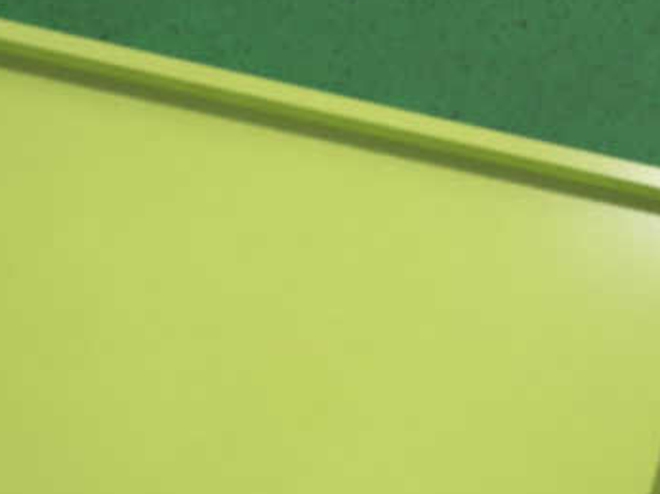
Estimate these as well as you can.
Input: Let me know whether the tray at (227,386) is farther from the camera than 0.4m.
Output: nope
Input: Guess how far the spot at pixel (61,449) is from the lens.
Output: 0.167m
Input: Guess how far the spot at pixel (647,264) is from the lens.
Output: 0.183m
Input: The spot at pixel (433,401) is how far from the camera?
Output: 0.176m
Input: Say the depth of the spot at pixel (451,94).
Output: 0.185m
